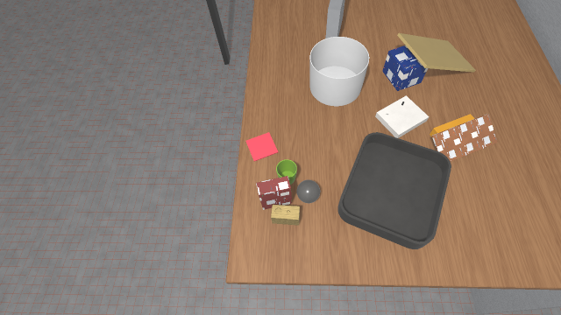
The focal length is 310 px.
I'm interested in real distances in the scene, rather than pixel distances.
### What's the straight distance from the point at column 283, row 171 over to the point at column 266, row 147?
9.0 cm

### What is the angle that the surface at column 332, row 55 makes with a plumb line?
2°

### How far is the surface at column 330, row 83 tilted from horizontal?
90°

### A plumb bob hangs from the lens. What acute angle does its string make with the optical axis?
29°

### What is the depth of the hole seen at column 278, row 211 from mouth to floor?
0.4 cm

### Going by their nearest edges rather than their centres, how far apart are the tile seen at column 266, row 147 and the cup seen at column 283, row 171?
6.1 cm

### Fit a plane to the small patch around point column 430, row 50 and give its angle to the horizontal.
26°

